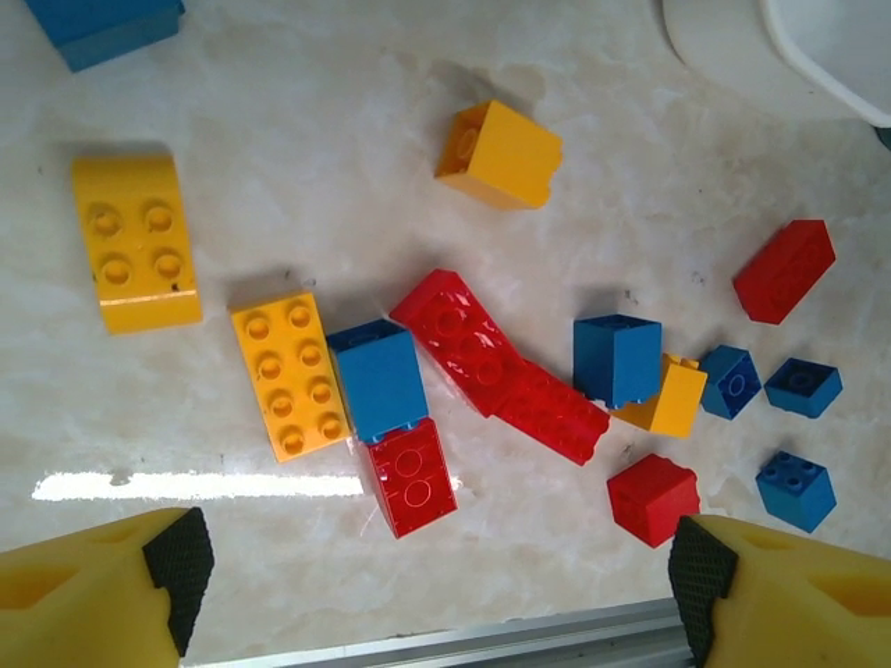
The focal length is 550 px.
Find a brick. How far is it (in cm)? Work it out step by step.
Pixel: (415, 478)
Edge pixels: (378, 487), (446, 468)
Apparent size = sqrt((446 - 378)**2 + (487 - 468)**2) = 71 px
Real size ~ 3.3 cm
Depth = focal length * real size / apparent size = 550 * 3.3 / 71 = 25.6 cm
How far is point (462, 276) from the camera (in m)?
0.260
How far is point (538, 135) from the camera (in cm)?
22.7
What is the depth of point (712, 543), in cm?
8.1
